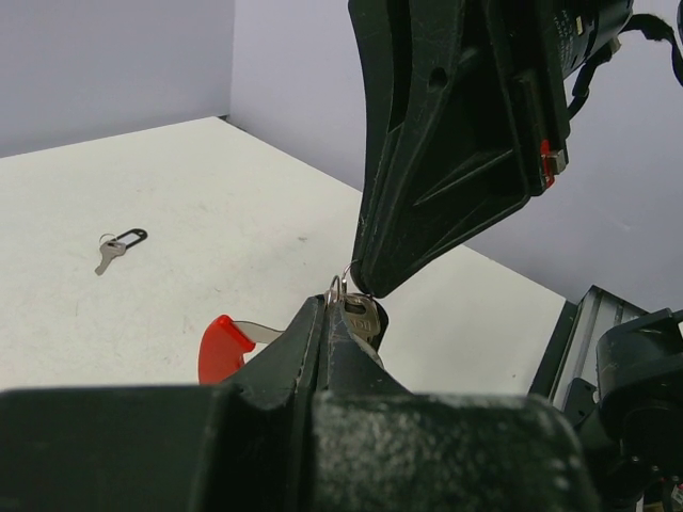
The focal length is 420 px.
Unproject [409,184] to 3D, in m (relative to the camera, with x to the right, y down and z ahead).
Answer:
(0.026, -0.028, 0.154)

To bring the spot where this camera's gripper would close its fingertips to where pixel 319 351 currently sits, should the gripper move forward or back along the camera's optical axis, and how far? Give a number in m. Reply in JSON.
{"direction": "back", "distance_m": 0.052}

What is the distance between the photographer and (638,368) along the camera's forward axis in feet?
0.92

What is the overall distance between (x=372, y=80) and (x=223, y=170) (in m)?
0.53

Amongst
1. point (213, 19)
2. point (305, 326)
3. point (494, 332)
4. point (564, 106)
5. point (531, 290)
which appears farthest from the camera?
point (213, 19)

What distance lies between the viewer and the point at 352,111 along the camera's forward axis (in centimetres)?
70.5

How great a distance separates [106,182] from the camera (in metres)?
0.56

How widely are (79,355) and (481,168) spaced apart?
1.160 feet

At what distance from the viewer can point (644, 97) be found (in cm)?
47.8

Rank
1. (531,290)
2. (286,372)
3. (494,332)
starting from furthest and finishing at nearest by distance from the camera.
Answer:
(531,290)
(494,332)
(286,372)

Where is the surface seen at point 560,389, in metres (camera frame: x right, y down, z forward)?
(0.230, 0.134, 0.432)

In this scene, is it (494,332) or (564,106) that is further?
(494,332)

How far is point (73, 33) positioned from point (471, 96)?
2.064 ft

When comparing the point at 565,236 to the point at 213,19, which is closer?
the point at 565,236

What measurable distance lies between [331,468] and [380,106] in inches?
6.34

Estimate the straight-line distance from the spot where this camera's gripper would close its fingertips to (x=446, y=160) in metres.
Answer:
0.07

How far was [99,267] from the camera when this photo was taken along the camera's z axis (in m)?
0.44

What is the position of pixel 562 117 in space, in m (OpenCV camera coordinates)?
(0.089, -0.057, 0.166)

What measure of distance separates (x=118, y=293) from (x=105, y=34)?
0.42 metres

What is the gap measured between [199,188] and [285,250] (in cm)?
17.8

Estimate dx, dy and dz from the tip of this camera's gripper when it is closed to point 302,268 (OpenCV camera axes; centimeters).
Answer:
(-3.9, -0.8, 35.5)

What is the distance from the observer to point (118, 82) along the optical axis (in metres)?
0.65

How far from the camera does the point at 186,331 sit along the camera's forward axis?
0.40 metres

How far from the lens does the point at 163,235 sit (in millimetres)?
502

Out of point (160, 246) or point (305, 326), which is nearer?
point (305, 326)

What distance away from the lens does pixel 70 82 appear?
0.59m

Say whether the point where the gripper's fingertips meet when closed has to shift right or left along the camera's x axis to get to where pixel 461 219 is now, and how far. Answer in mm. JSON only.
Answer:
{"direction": "right", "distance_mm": 55}
